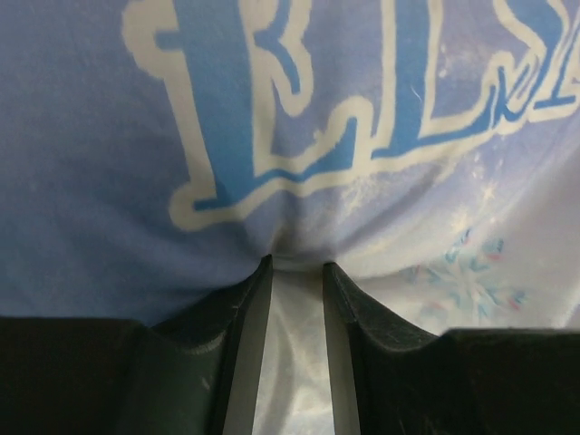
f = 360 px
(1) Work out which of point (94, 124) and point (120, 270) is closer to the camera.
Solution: Point (94, 124).
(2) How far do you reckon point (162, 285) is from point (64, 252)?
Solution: 1.1 inches.
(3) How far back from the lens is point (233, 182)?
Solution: 4.0 inches.
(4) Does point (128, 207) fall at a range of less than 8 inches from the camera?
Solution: Yes.
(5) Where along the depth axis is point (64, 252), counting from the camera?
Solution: 3.7 inches.
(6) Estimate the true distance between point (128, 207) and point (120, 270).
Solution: 0.8 inches.
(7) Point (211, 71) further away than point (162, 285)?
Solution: No.
